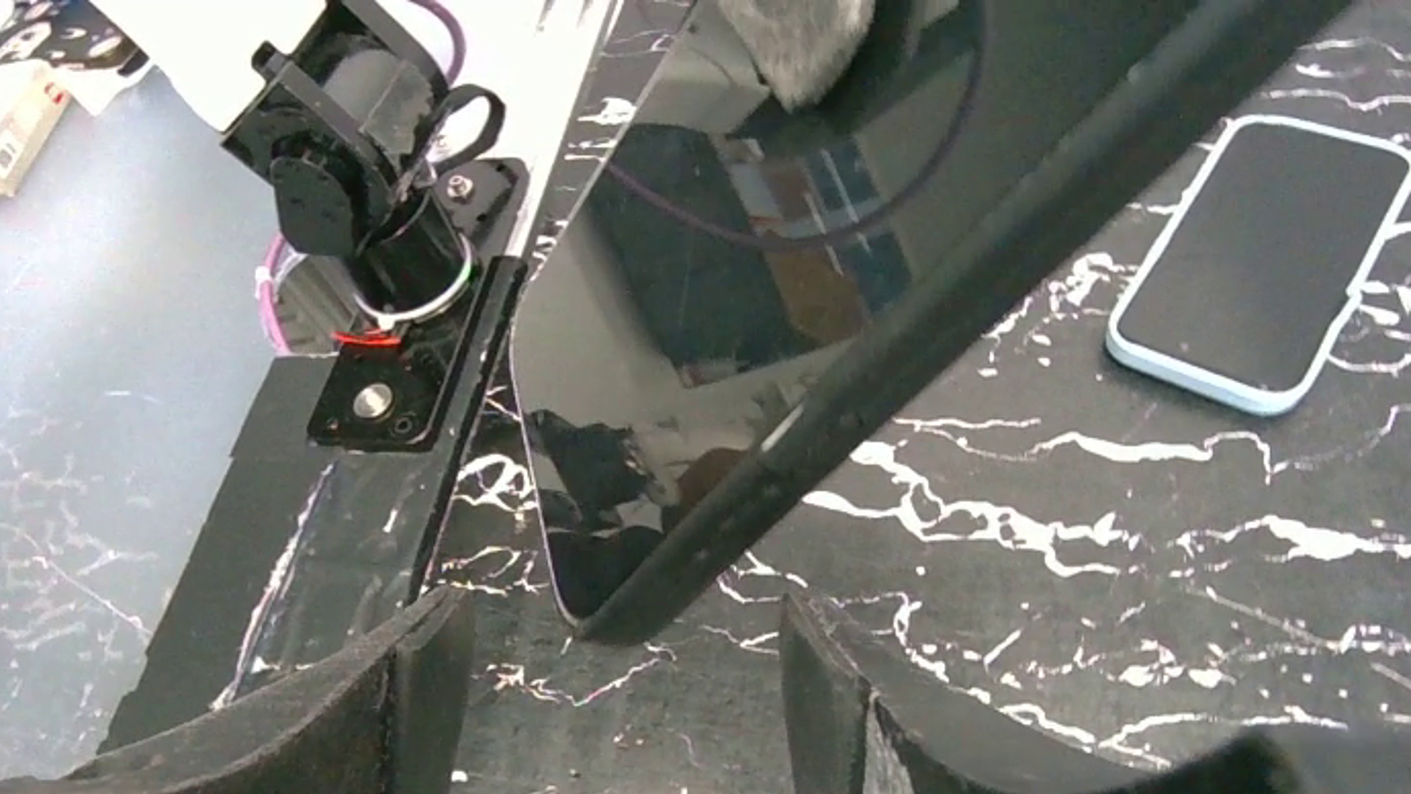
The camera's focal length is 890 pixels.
How wide must the gripper open to fit around the phone at (1236,307)? (Unit: mm) Tell me briefly.
Around 78 mm, I'd say.
What's the distance between the light-blue-rimmed case at (1162,367) and the phone at (1236,307)? (Unit: mm) Answer in a sentence.
My estimate is 40 mm.
